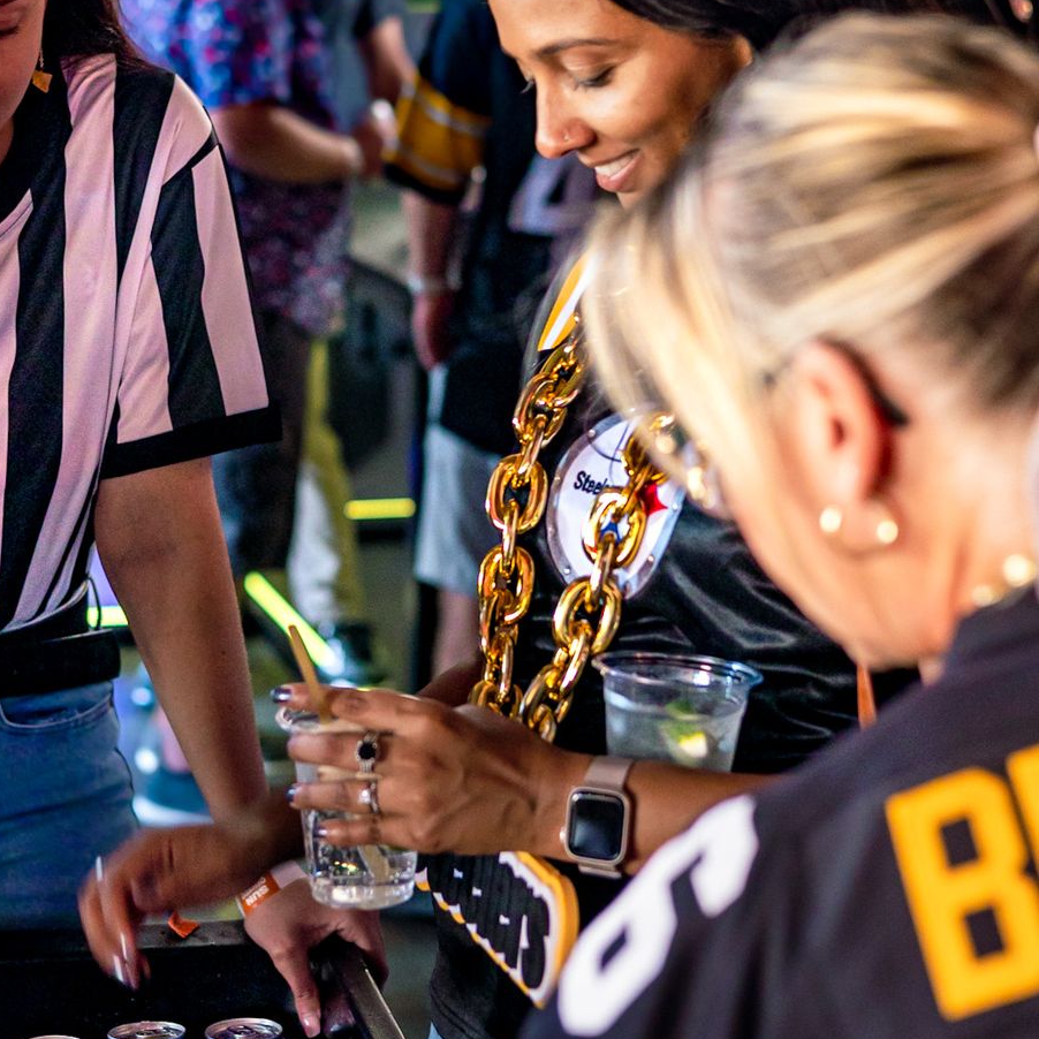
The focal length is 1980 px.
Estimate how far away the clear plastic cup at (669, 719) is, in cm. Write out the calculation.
Endpoints: (602, 680), (761, 680)
True size ≈ 10.7 cm
Size in the image = 761 − 602 = 159 px
Distance = focal length × true size ÷ size in the image = 1980 × 10.7 ÷ 159 = 133.2 cm
